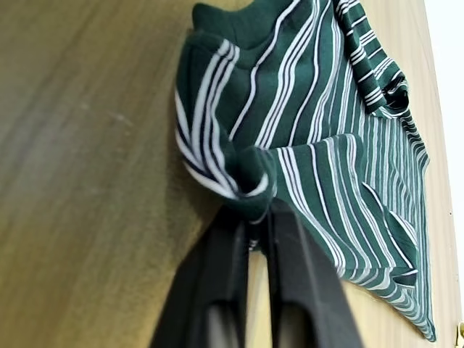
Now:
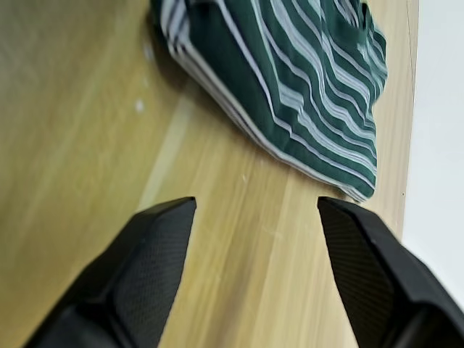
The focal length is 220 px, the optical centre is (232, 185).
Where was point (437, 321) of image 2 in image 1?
on the gripper
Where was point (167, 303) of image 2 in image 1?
on the gripper
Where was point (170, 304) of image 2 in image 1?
on the gripper
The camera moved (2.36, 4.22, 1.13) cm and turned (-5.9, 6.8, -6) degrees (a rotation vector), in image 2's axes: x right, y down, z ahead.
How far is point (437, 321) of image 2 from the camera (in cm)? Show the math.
Same point in image 1: it moves with the camera, so can't triangulate
Depth by eye ≈ 4.7 cm
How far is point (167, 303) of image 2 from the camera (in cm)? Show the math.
Same point in image 1: it moves with the camera, so can't triangulate
Depth by eye ≈ 7.5 cm
